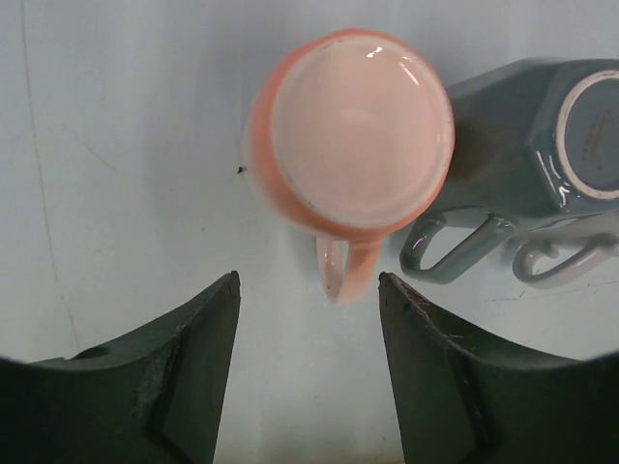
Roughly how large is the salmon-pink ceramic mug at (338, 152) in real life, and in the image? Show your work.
Actual size ≈ 8.0 cm
Opposite edges: (290, 219), (414, 51)
Apparent size = sqrt((414 - 290)^2 + (219 - 51)^2) = 209 px
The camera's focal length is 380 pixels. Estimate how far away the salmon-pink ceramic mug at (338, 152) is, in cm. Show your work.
Distance from the camera = focal length * actual size / apparent size = 380 * 8.0 / 209 = 14.5 cm
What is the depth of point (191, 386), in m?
0.09
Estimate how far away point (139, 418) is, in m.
0.07
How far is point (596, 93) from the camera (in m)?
0.14
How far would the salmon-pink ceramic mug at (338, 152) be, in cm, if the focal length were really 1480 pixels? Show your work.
Distance from the camera = focal length * actual size / apparent size = 1480 * 8.0 / 209 = 56.7 cm
